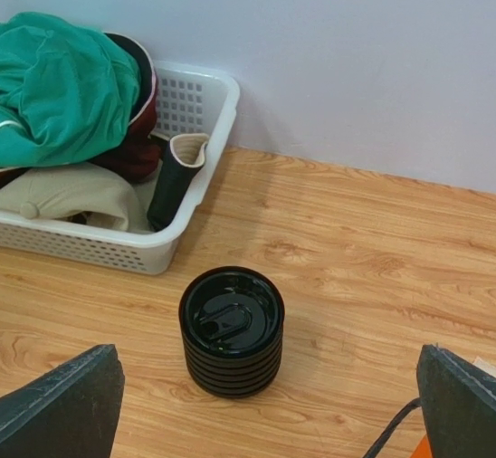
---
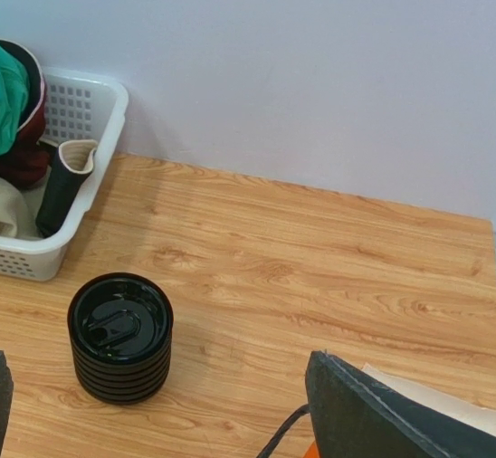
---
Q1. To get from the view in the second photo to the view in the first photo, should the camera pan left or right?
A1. Left

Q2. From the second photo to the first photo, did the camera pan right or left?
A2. Left

